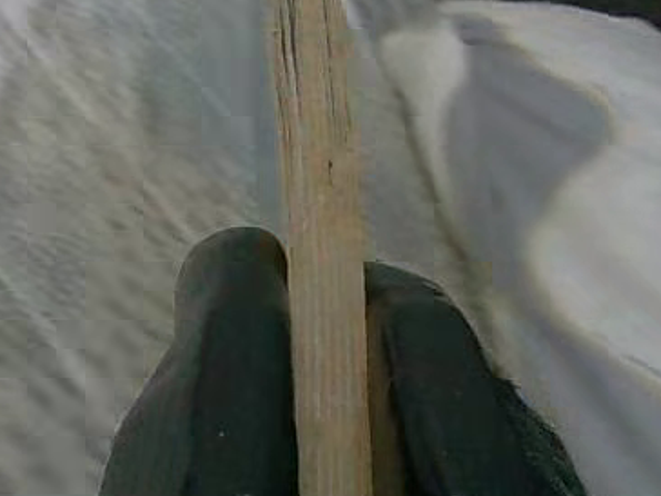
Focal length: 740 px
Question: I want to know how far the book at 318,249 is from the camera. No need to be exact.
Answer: roughly 8 cm

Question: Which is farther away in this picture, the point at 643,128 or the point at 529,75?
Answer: the point at 529,75

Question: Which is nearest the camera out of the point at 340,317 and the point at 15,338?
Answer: the point at 340,317

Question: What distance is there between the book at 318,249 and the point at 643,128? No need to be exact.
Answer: roughly 41 cm

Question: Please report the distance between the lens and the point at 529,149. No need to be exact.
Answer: roughly 48 cm

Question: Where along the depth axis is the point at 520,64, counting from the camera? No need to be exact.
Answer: roughly 52 cm

